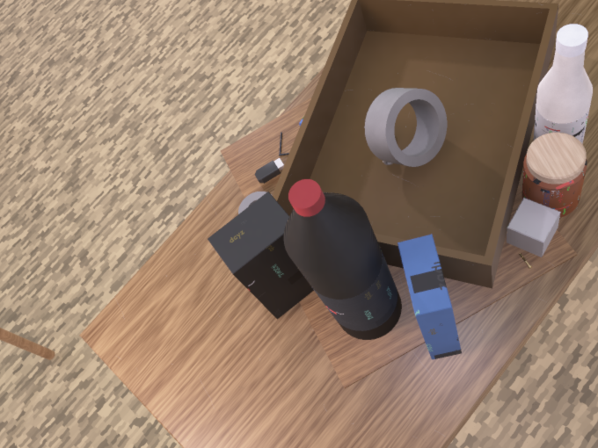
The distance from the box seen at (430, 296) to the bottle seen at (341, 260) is 10 centimetres.
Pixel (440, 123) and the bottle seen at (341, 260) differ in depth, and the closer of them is the bottle seen at (341, 260).
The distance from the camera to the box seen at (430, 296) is 63 centimetres.
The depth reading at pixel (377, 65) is 100 centimetres.
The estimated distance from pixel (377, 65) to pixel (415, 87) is 8 centimetres.
